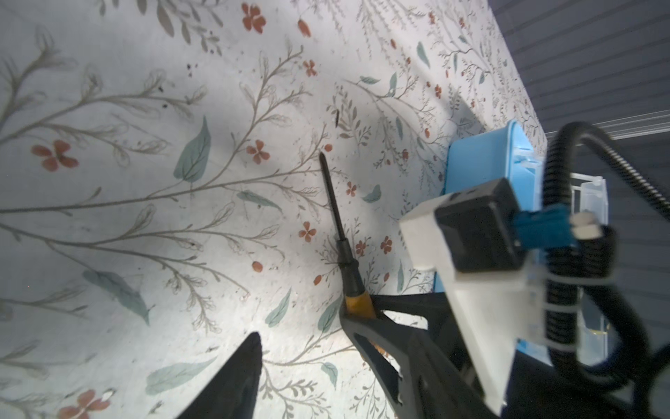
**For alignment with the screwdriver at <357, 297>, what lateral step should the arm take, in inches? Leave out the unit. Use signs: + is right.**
0.7

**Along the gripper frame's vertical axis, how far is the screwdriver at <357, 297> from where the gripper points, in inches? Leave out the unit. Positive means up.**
-2.1

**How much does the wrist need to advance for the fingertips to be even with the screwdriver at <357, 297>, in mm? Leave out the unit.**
75

